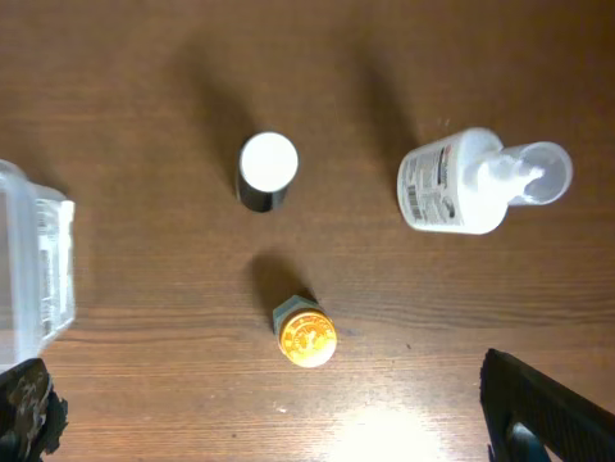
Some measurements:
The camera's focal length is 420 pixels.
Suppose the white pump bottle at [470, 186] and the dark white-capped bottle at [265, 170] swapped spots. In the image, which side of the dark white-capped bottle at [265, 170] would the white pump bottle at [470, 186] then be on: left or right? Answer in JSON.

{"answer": "left"}

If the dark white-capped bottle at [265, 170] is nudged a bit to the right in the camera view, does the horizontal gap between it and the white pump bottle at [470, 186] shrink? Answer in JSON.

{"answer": "yes"}

